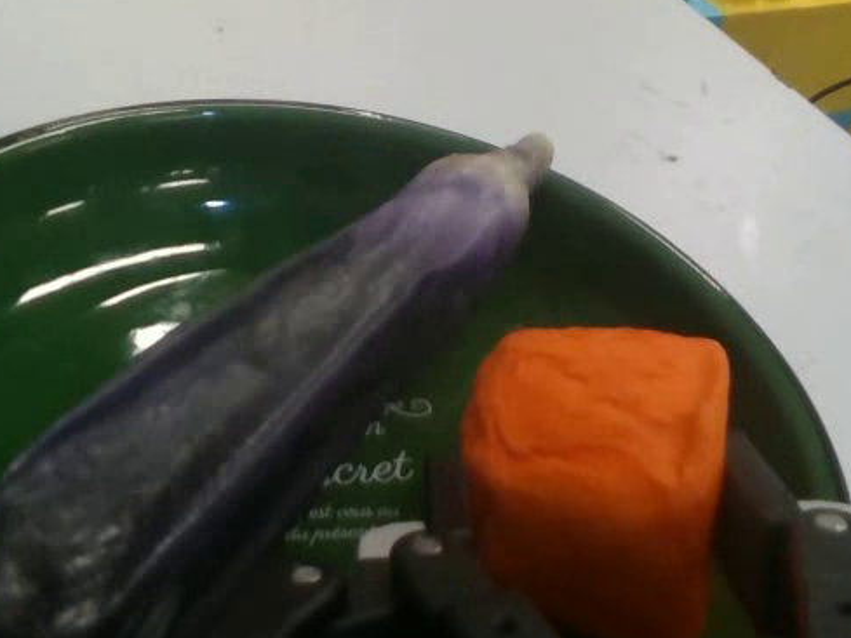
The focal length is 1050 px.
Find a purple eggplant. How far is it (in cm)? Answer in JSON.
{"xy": [181, 470], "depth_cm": 18.5}
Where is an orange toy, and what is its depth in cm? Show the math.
Position in the image: (592, 426)
Edge pixels: (578, 630), (602, 329)
Span in the image = sqrt((602 - 578)^2 + (630 - 329)^2) = 302 px
Actual span ≈ 5.2 cm
Distance from the camera = focal length * actual span / span in the image = 1050 * 5.2 / 302 = 18.1 cm
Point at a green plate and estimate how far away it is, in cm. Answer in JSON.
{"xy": [16, 272], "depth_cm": 25.5}
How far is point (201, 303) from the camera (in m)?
0.269
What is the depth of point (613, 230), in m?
0.274
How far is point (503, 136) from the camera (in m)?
0.369
